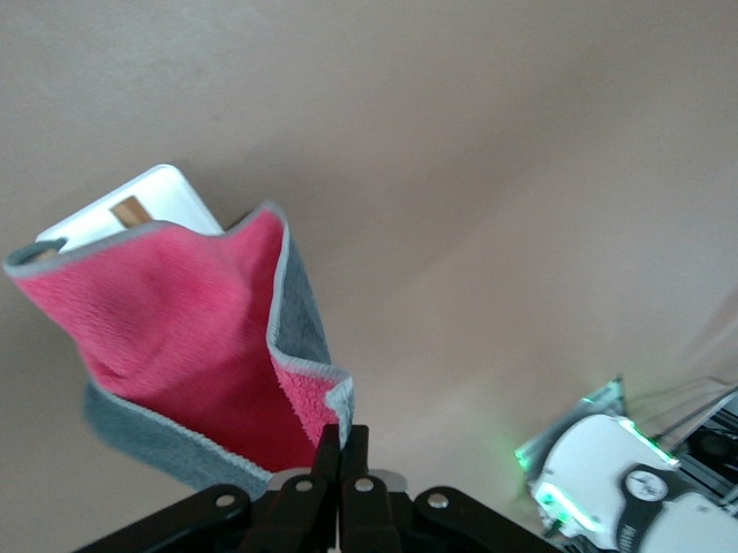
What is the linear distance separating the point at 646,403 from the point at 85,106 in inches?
31.43

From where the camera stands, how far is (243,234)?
274 mm

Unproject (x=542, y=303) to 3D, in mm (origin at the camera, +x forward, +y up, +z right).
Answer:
(525, -26, 200)

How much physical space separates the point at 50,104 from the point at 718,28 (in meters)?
0.659

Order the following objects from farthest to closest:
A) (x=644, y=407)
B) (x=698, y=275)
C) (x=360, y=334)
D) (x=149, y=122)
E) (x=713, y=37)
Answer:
1. (x=644, y=407)
2. (x=698, y=275)
3. (x=713, y=37)
4. (x=360, y=334)
5. (x=149, y=122)

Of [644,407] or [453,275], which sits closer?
[453,275]

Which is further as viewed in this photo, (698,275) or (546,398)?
(698,275)

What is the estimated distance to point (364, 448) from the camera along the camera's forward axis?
5.72 inches

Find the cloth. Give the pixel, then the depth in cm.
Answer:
[190,345], 23.2 cm

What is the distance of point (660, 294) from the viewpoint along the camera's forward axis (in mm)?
616

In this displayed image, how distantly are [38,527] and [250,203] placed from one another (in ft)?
1.035

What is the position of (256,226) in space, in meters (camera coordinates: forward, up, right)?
(0.277, 0.034, -0.072)

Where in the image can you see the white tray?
[155,203]

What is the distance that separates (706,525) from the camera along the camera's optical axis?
0.479m

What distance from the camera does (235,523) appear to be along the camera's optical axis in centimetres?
10.5

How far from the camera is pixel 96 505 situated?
0.376 meters

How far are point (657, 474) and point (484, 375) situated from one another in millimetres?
249

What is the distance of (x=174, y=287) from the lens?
0.229 m

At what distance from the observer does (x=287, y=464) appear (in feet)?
0.722
